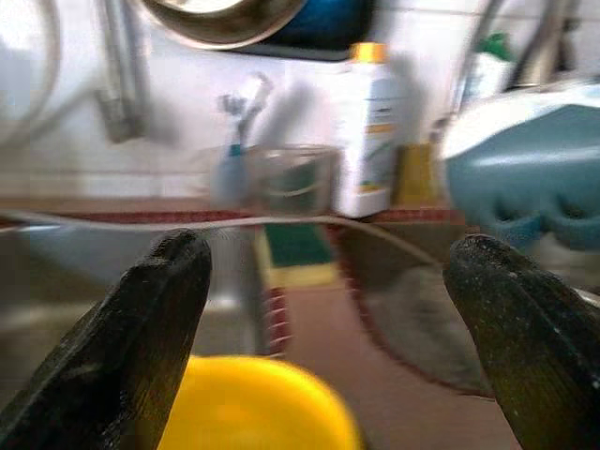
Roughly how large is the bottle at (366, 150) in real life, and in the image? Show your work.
Real size ≈ 21.9 cm
Opposite edges: (365, 43), (368, 215)
Size in pixels = √((368 - 365)² + (215 - 43)²) = 172 px
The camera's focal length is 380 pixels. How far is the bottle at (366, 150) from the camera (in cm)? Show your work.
Distance = focal length × real size / size in pixels = 380 × 21.9 / 172 = 48.4 cm
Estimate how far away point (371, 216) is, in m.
0.540
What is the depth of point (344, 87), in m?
0.482
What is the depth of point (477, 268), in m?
0.089
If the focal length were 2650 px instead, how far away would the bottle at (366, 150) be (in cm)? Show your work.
Distance = focal length × real size / size in pixels = 2650 × 21.9 / 172 = 337.4 cm
